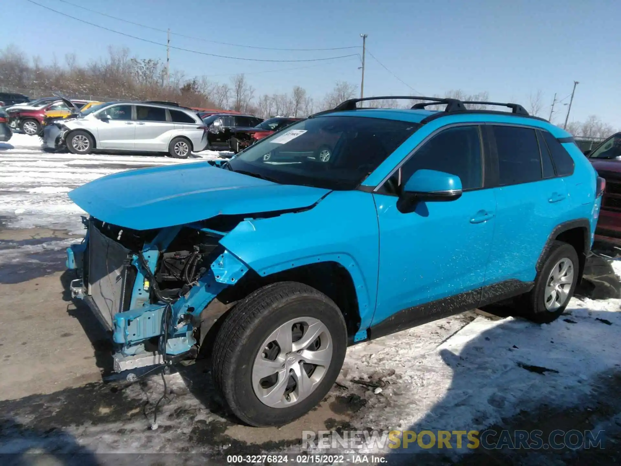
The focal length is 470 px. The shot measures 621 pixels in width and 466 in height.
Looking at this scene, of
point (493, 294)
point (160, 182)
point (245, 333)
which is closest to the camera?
point (245, 333)

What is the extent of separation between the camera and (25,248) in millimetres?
5684

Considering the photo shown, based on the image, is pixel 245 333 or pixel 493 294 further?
pixel 493 294

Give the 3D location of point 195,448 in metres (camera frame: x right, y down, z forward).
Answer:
(-0.63, 1.19, 2.58)

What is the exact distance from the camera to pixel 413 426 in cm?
289

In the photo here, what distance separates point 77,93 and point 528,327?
210ft

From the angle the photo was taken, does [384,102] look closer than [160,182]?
No

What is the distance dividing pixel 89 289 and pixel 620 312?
514 cm

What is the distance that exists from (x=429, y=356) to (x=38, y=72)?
75.8 m

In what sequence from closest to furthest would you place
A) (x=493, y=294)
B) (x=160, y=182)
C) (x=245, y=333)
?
1. (x=245, y=333)
2. (x=160, y=182)
3. (x=493, y=294)

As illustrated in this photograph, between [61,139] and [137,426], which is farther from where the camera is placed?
[61,139]

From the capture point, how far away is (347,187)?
9.95 feet

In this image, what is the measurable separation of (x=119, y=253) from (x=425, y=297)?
82.2 inches

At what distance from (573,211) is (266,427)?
342 cm

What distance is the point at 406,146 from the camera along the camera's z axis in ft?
10.7

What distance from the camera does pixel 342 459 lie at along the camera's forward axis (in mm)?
2596

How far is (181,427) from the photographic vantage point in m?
2.74

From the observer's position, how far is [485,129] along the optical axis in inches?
149

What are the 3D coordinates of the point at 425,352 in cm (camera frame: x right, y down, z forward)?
(94, 97, 381)

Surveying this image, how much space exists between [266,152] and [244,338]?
1.94 m

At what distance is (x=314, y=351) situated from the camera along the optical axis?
2.81 m

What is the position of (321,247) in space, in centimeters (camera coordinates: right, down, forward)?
(6, 8, 269)

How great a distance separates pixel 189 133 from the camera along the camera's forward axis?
16.5 metres
